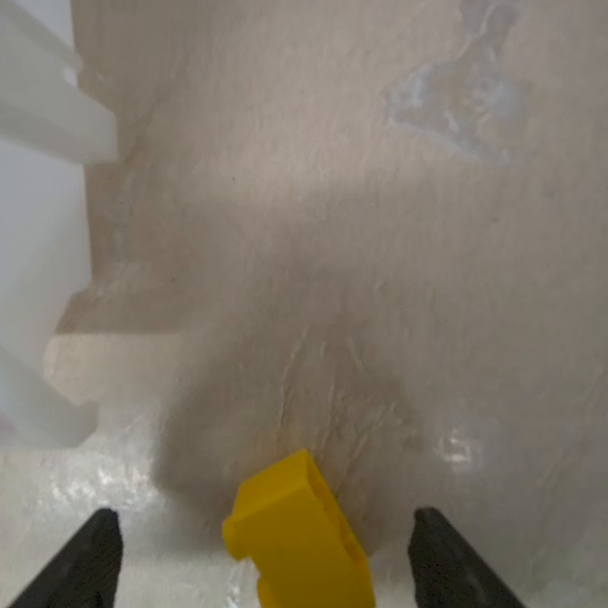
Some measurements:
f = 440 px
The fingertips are 0.7 in off the table.
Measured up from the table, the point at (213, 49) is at 0.0 in.
